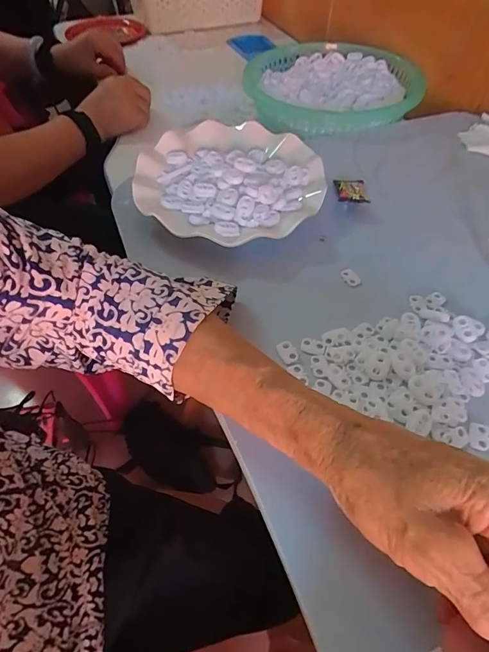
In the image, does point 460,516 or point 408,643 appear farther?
point 408,643

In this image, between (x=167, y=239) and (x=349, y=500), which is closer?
(x=349, y=500)

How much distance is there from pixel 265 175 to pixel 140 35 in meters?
0.836

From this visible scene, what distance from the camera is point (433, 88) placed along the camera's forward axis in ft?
2.059

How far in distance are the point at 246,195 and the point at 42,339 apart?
215mm

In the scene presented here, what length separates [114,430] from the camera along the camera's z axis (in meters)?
1.010

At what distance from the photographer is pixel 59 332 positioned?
10.92 inches

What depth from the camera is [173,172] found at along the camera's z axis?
1.356 feet

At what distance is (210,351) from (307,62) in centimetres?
64.5

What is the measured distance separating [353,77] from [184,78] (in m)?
0.426

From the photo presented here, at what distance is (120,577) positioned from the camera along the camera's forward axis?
0.392 metres

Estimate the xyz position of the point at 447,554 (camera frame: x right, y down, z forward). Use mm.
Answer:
(77, 87, 154)

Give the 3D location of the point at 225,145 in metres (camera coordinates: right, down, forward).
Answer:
(-0.021, -0.197, 0.444)

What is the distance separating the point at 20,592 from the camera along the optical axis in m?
0.283

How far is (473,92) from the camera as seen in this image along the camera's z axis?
63.4 centimetres

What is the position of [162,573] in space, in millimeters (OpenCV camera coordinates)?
(-83, 252, 413)

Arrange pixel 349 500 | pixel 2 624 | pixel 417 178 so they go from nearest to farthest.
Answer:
pixel 349 500 < pixel 2 624 < pixel 417 178

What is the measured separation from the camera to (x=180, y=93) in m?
0.814

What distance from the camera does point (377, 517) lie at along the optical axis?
168 millimetres

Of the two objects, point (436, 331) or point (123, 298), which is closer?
point (123, 298)

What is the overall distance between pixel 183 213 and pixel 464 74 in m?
0.504

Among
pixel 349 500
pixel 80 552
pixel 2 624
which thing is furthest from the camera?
pixel 80 552

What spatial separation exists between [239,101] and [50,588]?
28.36 inches
